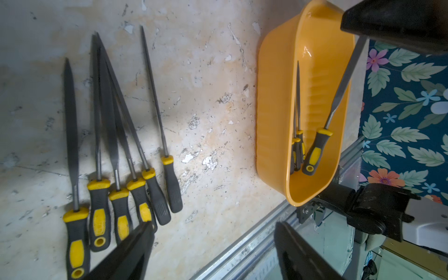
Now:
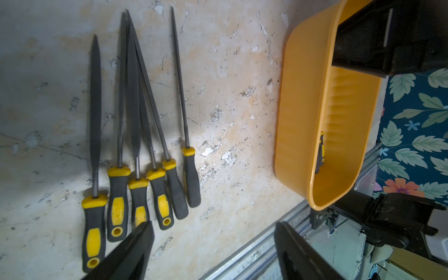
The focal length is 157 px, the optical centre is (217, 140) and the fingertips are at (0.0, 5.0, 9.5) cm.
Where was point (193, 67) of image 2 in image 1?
[167, 80]
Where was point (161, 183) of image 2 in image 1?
[142, 192]
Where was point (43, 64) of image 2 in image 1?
[16, 89]
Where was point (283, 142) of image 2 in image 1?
[262, 143]
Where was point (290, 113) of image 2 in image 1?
[266, 116]
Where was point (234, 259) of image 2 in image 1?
[222, 258]
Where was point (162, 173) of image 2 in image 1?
[142, 183]
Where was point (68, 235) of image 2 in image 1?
[51, 248]
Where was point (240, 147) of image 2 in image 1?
[221, 151]
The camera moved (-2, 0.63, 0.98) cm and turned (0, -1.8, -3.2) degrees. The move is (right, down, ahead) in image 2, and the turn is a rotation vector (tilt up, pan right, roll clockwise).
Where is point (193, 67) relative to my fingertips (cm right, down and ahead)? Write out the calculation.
Match in image 1: (167, 80)
Lens distortion: small
Without the rotation = (167, 80) rotated by (0, 1.8, 3.2) degrees = (176, 78)
Disparity in x = 176 - 193 = -17 px
Pixels from centre = 176 - 217 = -41 px
Depth = (focal length * move right - pixels from centre * move ahead) / disparity = (157 * (-2) - (-41) * 0.98) / (-17) = (-314 - (-40.18)) / (-17) = -273.82 / (-17) = 16.1 cm
Right of the camera ~ -2.5 cm
Down from the camera ~ -7.1 cm
Offset = (right, down, depth) - fingertips = (-2.5, -7.1, 16.1) - (0.0, 5.0, 9.5) = (-2.5, -12.1, 6.6) cm
Between the fingers? no
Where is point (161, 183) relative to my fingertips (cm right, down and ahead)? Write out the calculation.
Match in image 1: (142, 192)
Lens distortion: small
Without the rotation = (142, 192) rotated by (0, 1.8, 3.2) degrees = (145, 187)
Disparity in x = 145 - 161 = -16 px
Pixels from centre = 145 - 217 = -72 px
Depth = (focal length * move right - pixels from centre * move ahead) / disparity = (157 * (-2) - (-72) * 0.98) / (-16) = (-314 - (-70.56)) / (-16) = -243.44 / (-16) = 15.2 cm
Right of the camera ~ -5.4 cm
Down from the camera ~ 3.9 cm
Offset = (right, down, depth) - fingertips = (-5.4, 3.9, 15.2) - (0.0, 5.0, 9.5) = (-5.4, -1.1, 5.7) cm
Between the fingers? no
